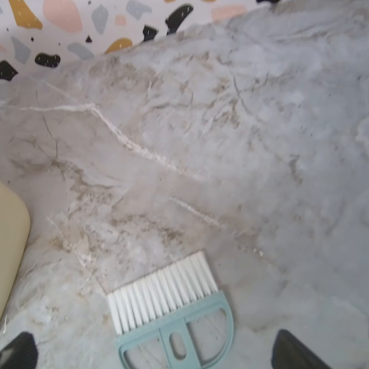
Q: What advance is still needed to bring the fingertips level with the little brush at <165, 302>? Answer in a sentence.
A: In the pointing direction, the distance still to close between the jaws and the little brush at <165, 302> is 10.5 cm.
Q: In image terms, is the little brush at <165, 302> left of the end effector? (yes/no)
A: no
